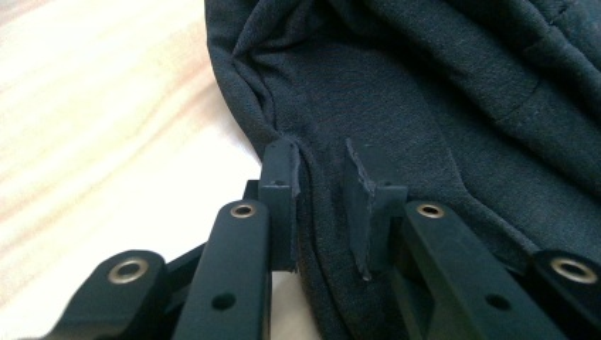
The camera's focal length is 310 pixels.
| closer: the spot at pixel (x=428, y=106) or the spot at pixel (x=448, y=248) | The spot at pixel (x=448, y=248) |
| d(the spot at pixel (x=98, y=295), the spot at pixel (x=428, y=106)) | 4.5 inches |
| distance camera to the spot at pixel (x=287, y=65) | 4.8 inches |
